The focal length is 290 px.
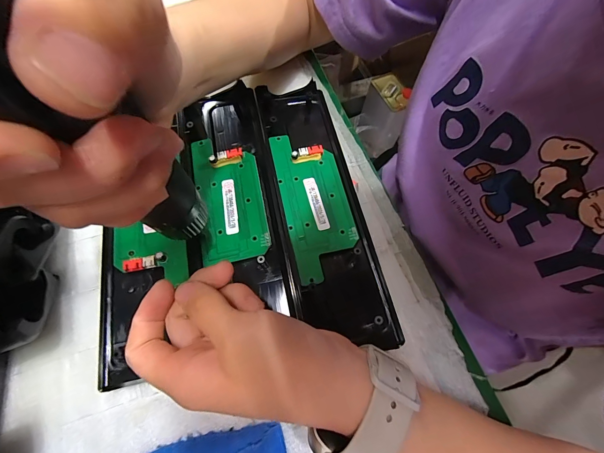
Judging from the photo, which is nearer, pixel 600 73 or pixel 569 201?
pixel 600 73

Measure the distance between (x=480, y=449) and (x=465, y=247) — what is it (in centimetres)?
15.2

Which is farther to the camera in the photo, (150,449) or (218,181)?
(218,181)

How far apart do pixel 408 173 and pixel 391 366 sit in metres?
0.192

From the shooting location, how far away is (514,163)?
201 mm

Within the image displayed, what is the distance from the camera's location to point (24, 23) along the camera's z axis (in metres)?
0.054

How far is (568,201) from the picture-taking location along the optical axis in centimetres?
17.8

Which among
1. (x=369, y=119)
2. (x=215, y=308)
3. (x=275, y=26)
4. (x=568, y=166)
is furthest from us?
(x=369, y=119)

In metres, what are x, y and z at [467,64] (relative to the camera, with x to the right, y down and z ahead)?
(0.117, -0.115, 0.208)

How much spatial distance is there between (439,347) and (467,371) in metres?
0.025

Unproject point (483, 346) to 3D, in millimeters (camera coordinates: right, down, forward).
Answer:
(210, 139, 339)

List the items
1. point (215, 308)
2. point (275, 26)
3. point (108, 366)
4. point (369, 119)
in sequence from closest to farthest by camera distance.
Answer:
1. point (215, 308)
2. point (108, 366)
3. point (275, 26)
4. point (369, 119)

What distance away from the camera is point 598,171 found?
0.534 ft

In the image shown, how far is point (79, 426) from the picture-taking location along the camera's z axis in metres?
0.186

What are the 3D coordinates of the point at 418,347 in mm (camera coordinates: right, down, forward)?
(84, 88, 213)

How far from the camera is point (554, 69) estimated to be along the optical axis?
0.532 feet

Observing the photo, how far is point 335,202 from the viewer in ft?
0.808

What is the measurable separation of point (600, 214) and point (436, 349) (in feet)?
0.427

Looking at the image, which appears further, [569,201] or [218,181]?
[218,181]

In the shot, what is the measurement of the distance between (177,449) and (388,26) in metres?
0.359

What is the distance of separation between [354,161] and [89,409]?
0.906 ft

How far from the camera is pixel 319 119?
294mm

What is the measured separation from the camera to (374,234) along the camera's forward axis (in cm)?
25.1
